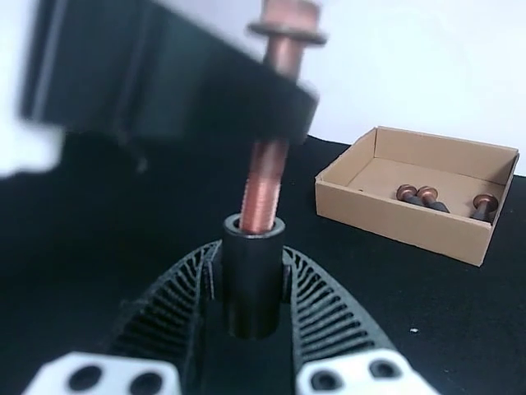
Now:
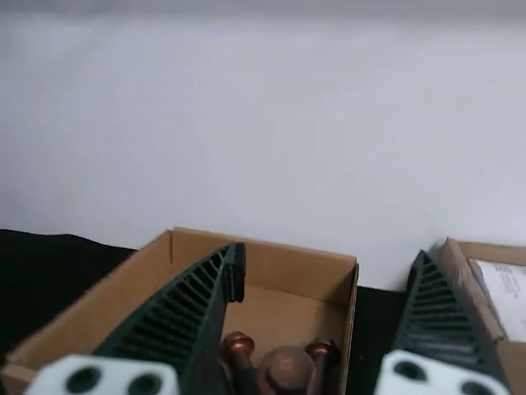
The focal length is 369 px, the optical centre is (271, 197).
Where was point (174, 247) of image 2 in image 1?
[377, 139]
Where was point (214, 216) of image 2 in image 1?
[403, 121]
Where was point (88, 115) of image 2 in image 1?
[320, 49]
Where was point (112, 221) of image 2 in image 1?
[326, 125]
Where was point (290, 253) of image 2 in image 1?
[464, 145]
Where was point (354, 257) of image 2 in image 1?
[516, 149]
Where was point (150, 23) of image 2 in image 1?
out of view
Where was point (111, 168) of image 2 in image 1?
[331, 87]
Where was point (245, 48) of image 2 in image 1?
out of view
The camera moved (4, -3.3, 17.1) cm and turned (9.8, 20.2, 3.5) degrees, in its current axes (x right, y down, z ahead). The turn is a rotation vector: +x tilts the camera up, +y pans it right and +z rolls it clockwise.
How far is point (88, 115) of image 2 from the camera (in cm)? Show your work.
Match in image 1: (320, 49)
Lens distortion: small
Without the rotation = (320, 49) rotated by (-9.8, -20.2, -3.5) degrees = (182, 118)
Disparity in x = 182 − 88 = 94 px
Pixels from centre = 182 − 271 = -89 px
Depth = (focal length × move right − pixels from centre × move ahead) / disparity = (369 × 4 − (-89) × 17.1) / 94 = (1476 − (-1521.9)) / 94 = 2997.9 / 94 = 31.9 cm
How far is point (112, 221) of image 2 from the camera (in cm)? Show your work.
Match in image 1: (326, 125)
Lens distortion: small
Without the rotation = (326, 125) rotated by (-9.8, -20.2, -3.5) degrees = (192, 190)
Disparity in x = 192 − 112 = 80 px
Pixels from centre = 192 − 271 = -79 px
Depth = (focal length × move right − pixels from centre × move ahead) / disparity = (369 × 4 − (-79) × 17.1) / 80 = (1476 − (-1350.9)) / 80 = 2826.9 / 80 = 35.3 cm
